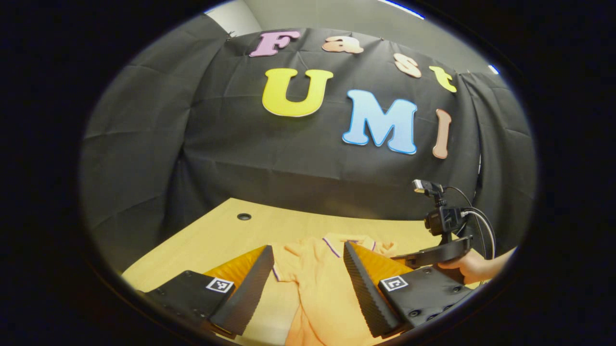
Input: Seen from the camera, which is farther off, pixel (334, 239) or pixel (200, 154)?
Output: pixel (200, 154)
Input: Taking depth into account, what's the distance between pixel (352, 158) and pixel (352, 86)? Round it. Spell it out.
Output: sixteen inches
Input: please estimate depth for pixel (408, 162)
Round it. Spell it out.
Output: twenty-six inches
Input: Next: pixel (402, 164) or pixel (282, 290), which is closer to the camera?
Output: pixel (282, 290)
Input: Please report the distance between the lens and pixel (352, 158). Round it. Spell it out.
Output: twenty-six inches
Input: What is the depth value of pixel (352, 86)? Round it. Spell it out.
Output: twenty-four inches
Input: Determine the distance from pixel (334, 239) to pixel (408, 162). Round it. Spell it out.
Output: twenty-two inches
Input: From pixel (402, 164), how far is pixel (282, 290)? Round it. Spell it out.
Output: thirty inches
